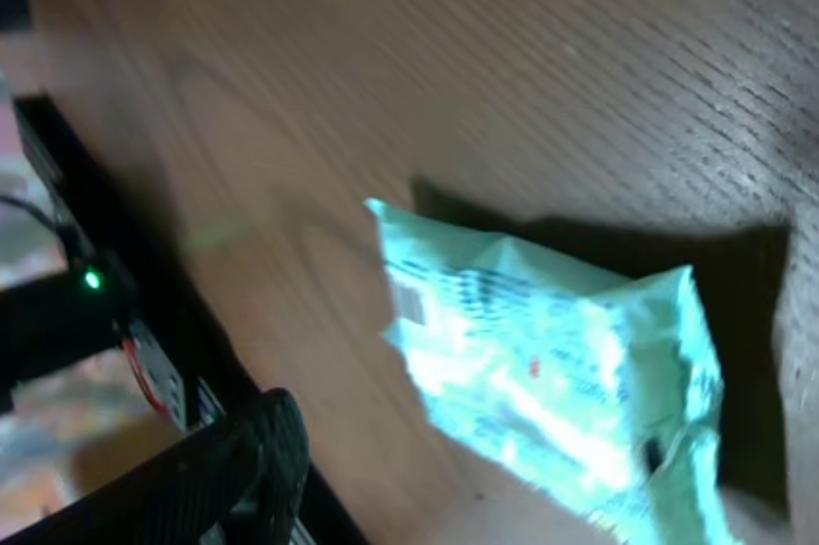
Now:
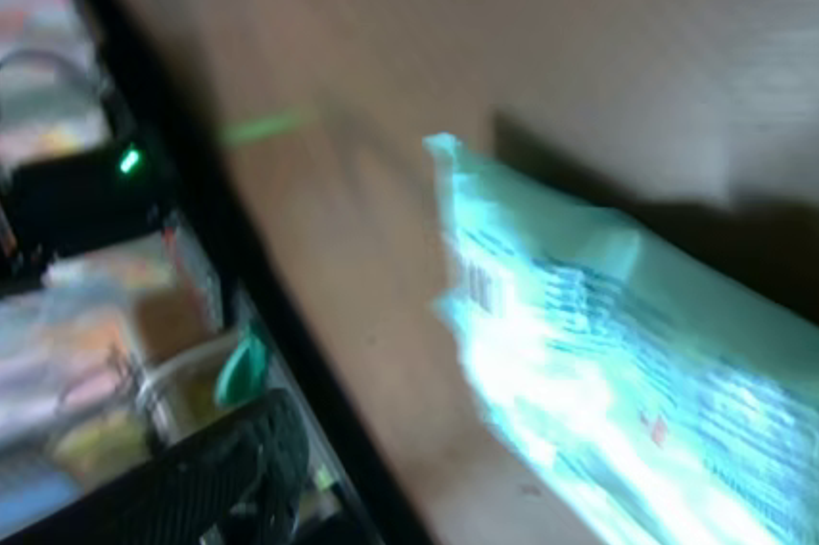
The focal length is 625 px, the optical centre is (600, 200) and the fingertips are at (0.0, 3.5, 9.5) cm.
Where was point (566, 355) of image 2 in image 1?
[474, 339]
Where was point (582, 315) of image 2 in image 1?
[479, 302]
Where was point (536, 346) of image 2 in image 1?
[454, 338]
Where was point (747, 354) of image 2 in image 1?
[572, 288]
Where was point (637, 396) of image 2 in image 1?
[521, 349]
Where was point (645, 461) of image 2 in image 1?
[532, 394]
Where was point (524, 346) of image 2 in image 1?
[446, 341]
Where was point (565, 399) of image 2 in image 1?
[478, 373]
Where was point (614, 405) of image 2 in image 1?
[511, 365]
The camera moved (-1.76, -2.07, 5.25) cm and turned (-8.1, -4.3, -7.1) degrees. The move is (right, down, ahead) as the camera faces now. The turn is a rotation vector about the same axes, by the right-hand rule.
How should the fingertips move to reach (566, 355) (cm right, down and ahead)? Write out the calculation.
Match in image 1: (474, 339)
Lens distortion: small
Without the rotation = (474, 339) rotated by (8.1, 4.3, 7.1) degrees = (514, 234)
Parallax in y = 234 - 355 = -121 px
Pixels from centre = 234 - 200 = 34 px
Depth = (focal length * move down - pixels from centre * move ahead) / parallax = (625 * (-2.07) - 34 * 5.25) / (-121) = (-1293.75 - 178.5) / (-121) = -1472.25 / (-121) = 12.2 cm
Right of the camera = (x - centre x) * depth / focal length = (566 - 600) * 12.2 / 625 = -0.7 cm
Down from the camera = (y - centre y) * depth / focal length = (355 - 200) * 12.2 / 625 = 3.0 cm
From the fingertips = (right, down, depth) - fingertips = (-0.7, 3.0, 12.2) - (0.0, 3.5, 9.5) = (-0.7, -0.5, 2.7) cm
Between the fingers? no
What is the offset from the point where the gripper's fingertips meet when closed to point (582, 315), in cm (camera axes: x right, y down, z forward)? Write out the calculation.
Match in image 1: (479, 302)
Lens distortion: small
Without the rotation = (479, 302) rotated by (8.1, 4.3, 7.1) degrees = (522, 200)
Parallax in y = 200 - 315 = -115 px
Pixels from centre = 200 - 200 = 0 px
Depth = (focal length * move down - pixels from centre * move ahead) / parallax = (625 * (-2.07) - 0 * 5.25) / (-115) = (-1293.75 - 0) / (-115) = -1293.75 / (-115) = 11.2 cm
Right of the camera = (x - centre x) * depth / focal length = (582 - 600) * 11.2 / 625 = -0.3 cm
Down from the camera = (y - centre y) * depth / focal length = (315 - 200) * 11.2 / 625 = 2.1 cm
From the fingertips = (right, down, depth) - fingertips = (-0.3, 2.1, 11.2) - (0.0, 3.5, 9.5) = (-0.3, -1.4, 1.7) cm
Between the fingers? no
